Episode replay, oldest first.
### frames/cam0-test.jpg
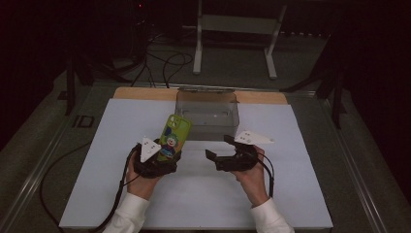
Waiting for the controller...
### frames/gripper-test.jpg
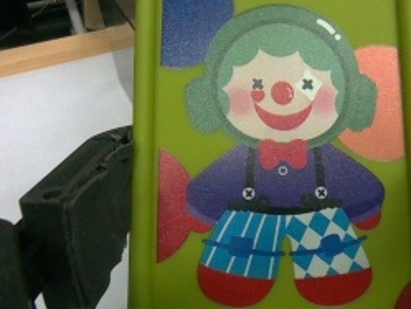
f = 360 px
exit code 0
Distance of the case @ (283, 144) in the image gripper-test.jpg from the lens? Its depth is about 83 millimetres.
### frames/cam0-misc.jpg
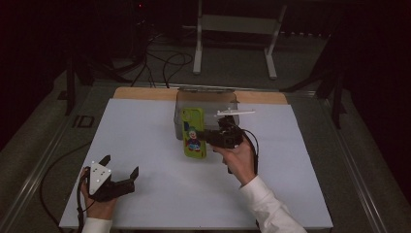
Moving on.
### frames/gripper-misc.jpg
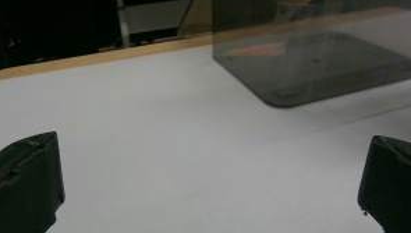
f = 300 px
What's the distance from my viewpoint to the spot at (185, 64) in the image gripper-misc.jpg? Approximately 404 millimetres.
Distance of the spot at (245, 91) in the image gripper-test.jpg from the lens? Depth: 85 millimetres.
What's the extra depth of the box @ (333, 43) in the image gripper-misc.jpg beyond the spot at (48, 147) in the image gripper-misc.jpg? 213 millimetres, approximately.
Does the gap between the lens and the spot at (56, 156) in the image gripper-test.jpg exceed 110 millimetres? Yes
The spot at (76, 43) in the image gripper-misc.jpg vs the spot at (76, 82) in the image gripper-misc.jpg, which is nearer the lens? I'd say the spot at (76, 82) in the image gripper-misc.jpg.
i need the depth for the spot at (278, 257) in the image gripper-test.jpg 83 millimetres.
